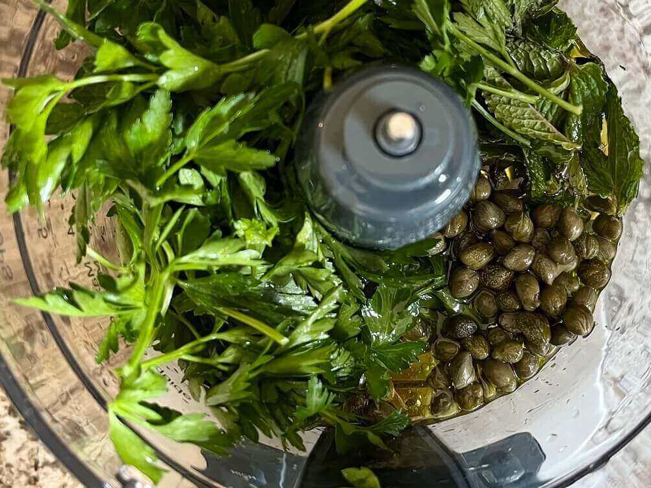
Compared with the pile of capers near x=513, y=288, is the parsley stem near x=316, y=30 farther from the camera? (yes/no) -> no
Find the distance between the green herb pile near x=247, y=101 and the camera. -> 0.250 meters
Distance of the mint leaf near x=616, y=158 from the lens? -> 0.313 meters
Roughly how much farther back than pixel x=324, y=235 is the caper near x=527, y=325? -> 0.055 meters
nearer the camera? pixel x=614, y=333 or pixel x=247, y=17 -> pixel x=247, y=17
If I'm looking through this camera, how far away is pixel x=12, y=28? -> 0.300 meters
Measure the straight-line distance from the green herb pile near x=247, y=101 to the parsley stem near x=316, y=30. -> 0.023 meters
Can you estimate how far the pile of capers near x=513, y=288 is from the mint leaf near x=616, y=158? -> 0.049 meters
